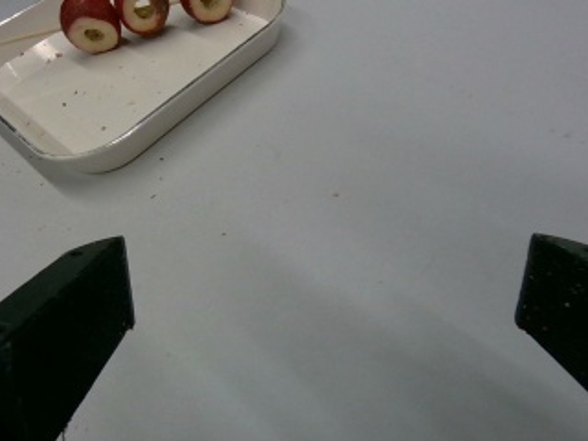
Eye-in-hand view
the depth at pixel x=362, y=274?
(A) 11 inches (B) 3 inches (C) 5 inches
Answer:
(C)
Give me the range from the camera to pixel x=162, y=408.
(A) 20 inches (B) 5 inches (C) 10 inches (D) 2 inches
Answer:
(B)
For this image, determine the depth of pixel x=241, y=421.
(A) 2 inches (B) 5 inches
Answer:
(B)
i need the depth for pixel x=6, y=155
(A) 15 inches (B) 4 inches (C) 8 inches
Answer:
(C)
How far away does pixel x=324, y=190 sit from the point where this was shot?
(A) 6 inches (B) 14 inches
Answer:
(A)
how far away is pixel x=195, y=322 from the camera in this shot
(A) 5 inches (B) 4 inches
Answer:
(A)
